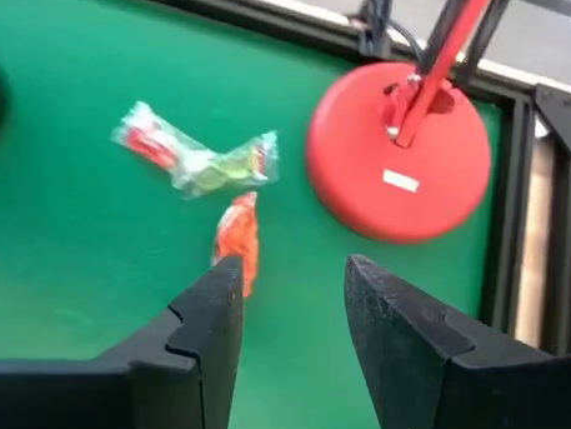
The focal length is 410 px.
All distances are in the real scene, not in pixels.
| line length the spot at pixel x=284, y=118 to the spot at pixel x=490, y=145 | 181 mm |
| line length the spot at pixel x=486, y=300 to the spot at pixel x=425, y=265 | 53 mm |
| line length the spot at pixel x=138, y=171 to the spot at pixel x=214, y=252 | 86 mm |
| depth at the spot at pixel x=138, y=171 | 306 mm |
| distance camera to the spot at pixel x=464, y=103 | 332 mm |
